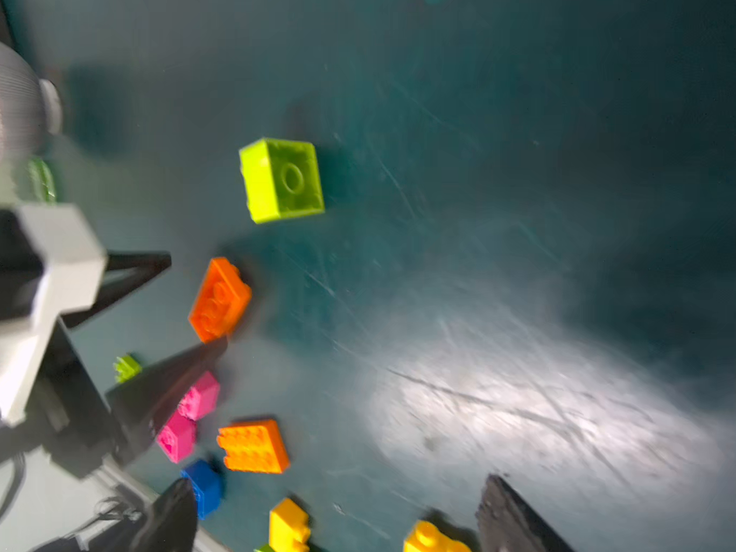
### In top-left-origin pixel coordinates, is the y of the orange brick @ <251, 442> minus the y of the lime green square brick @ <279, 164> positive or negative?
Positive

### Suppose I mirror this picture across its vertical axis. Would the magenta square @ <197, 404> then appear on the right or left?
Right

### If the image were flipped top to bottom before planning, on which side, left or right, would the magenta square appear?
Left

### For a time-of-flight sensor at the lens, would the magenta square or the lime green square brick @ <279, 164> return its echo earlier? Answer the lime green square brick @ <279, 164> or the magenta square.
The lime green square brick

